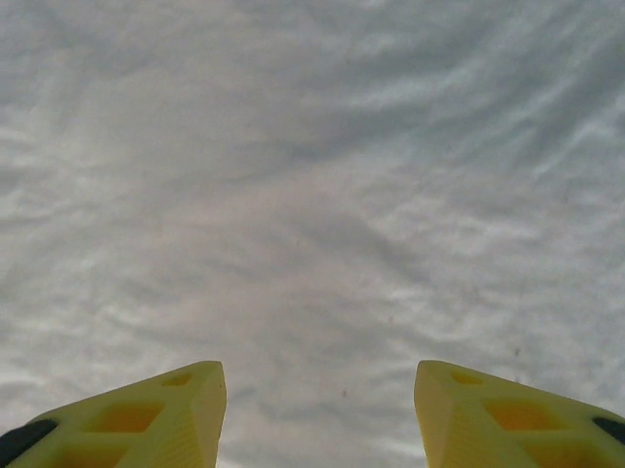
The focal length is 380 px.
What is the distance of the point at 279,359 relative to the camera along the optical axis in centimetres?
19.8

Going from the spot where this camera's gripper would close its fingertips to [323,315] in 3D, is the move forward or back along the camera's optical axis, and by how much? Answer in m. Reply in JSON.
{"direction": "forward", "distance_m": 0.098}

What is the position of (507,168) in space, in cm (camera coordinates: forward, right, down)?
(16.8, 8.5, -3.1)

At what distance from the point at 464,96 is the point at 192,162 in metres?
0.14

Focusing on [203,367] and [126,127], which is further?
[126,127]

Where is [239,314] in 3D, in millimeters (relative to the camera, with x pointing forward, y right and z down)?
(201, -39, 40)

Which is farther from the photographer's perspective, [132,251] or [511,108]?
[132,251]

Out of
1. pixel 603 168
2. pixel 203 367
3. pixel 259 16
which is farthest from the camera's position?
pixel 259 16

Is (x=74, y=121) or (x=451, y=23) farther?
(x=74, y=121)

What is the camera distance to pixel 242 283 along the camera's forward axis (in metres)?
0.20

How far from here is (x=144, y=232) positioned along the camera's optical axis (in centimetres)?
21.0

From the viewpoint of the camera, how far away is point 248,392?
0.665 ft

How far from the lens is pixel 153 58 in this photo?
201mm

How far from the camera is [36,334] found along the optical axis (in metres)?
0.23

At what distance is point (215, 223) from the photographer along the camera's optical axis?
0.657ft

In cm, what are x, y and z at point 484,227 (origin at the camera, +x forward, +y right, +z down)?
(17.2, 7.7, -0.5)

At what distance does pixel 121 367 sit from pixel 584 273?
0.24 m

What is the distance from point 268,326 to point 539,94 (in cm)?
16.6

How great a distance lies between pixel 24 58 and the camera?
21.9cm

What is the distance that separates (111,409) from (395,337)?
0.14m

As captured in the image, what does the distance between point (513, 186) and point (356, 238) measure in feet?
0.24

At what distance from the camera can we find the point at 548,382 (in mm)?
170

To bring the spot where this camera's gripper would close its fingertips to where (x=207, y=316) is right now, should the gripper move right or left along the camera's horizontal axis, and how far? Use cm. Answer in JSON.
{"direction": "left", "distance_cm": 5.9}

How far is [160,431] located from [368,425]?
152 millimetres

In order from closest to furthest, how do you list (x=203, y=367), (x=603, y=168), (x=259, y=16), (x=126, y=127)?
1. (x=203, y=367)
2. (x=603, y=168)
3. (x=259, y=16)
4. (x=126, y=127)

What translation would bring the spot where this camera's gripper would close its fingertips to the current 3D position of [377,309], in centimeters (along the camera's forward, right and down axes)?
(9.2, 2.9, 0.0)

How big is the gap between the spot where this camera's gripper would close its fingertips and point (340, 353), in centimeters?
10.1
